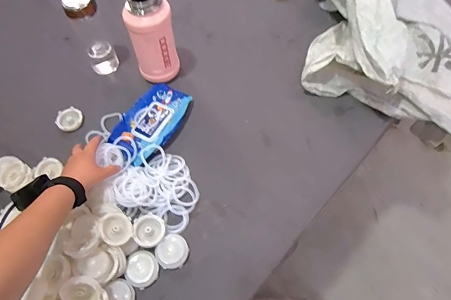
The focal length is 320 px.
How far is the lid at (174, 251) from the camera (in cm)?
56.0
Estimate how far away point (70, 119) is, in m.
0.727
